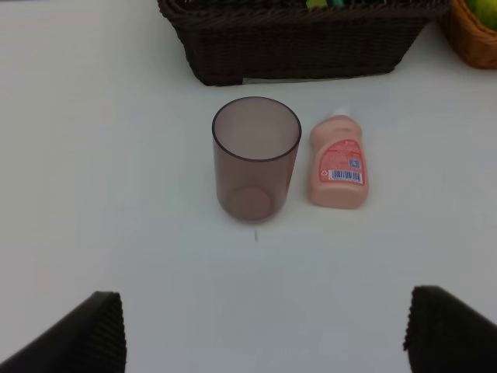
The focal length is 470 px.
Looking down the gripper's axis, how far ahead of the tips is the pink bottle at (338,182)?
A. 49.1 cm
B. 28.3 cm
B.

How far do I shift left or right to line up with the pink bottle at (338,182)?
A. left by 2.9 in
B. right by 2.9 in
B.

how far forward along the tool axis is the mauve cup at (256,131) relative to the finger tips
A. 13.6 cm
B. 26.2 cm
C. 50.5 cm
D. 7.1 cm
B.

